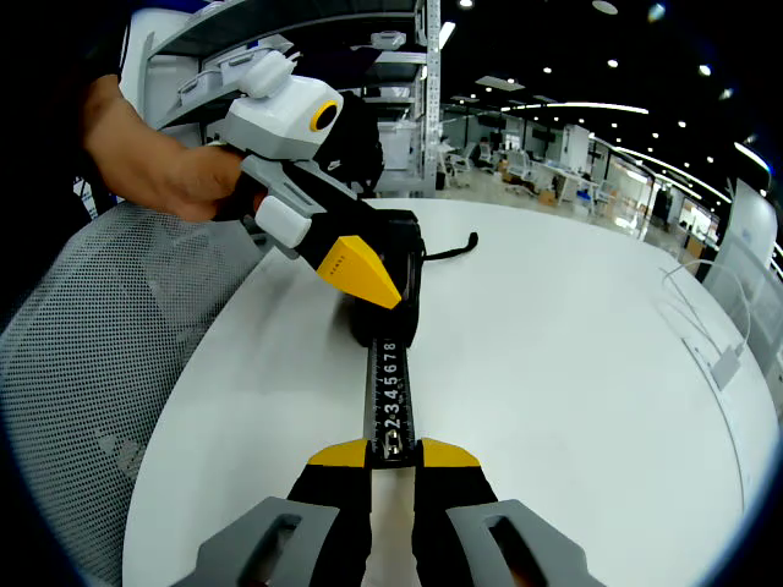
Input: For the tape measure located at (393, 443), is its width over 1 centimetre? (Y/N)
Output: Y
